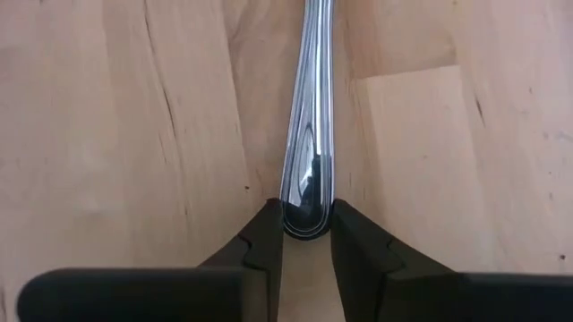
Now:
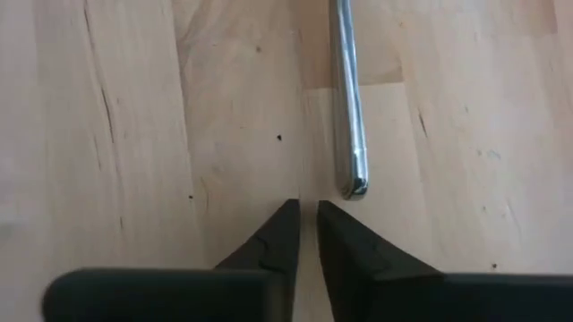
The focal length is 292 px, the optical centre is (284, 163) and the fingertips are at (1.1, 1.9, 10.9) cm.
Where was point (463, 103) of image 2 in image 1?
[526, 84]
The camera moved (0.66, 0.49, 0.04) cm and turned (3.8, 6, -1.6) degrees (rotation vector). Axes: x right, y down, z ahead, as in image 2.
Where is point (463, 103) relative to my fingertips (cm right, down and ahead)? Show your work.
In image 1: (526, 84)
Lens distortion: small, but the shift is too small to rely on once the turn is undone
Estimated depth ~ 12.6 cm
Right of the camera = (x - centre x) * depth / focal length = (463 - 284) * 12.6 / 292 = 7.7 cm
Down from the camera = (y - centre y) * depth / focal length = (103 - 163) * 12.6 / 292 = -2.6 cm
From the fingertips = (right, down, depth) - fingertips = (7.7, -2.6, 12.6) - (1.1, 1.9, 10.9) = (6.6, -4.5, 1.7) cm
Between the fingers? no
